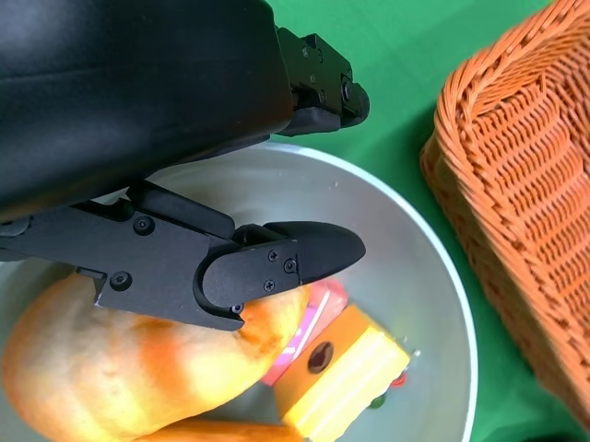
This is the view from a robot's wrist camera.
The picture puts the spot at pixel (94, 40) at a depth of 6 centimeters.
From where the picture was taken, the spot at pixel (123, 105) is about 7 centimeters away.
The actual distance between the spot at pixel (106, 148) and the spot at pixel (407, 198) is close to 23 centimeters.
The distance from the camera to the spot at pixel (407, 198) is 26 centimeters.
